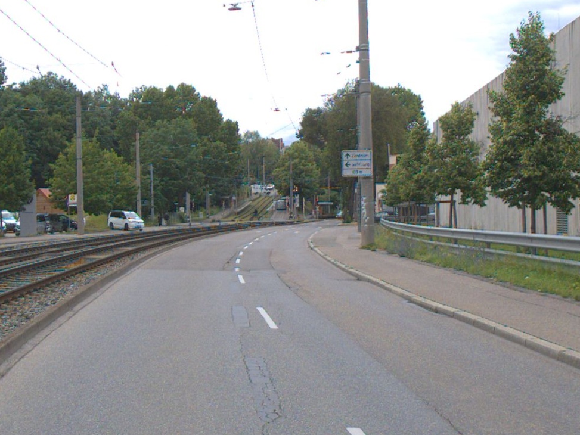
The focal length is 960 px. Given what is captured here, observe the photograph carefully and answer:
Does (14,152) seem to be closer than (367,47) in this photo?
No

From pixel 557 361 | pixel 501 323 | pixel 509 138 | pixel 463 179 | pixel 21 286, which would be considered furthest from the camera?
pixel 463 179

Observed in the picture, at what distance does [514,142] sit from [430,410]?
1965 centimetres

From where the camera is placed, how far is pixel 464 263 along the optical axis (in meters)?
24.3

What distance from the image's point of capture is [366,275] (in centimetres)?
2483

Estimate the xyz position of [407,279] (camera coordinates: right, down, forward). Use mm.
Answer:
(2713, 1361, 22776)

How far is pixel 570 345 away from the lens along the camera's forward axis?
11.4 meters

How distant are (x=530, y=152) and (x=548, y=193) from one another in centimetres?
156

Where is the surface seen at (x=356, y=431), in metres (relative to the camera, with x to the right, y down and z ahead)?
(0.47, 1.46, 7.00)

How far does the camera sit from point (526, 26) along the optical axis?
2666 centimetres

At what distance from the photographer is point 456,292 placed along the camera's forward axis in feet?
61.8

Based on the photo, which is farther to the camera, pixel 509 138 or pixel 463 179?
pixel 463 179

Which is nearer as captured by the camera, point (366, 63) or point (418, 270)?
point (418, 270)

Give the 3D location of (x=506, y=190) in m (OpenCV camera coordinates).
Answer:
(6.00, -0.73, 27.54)

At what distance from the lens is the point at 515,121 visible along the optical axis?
26.0 metres

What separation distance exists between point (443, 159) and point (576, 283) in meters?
19.6

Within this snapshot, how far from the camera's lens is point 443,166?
123 feet

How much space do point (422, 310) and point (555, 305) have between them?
211cm

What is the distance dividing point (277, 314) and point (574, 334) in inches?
192

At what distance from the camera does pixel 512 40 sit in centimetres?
2677

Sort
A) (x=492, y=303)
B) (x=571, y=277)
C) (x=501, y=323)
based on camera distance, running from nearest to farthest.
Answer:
1. (x=501, y=323)
2. (x=492, y=303)
3. (x=571, y=277)

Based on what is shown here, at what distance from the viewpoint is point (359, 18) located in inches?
1549

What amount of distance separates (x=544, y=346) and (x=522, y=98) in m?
16.0
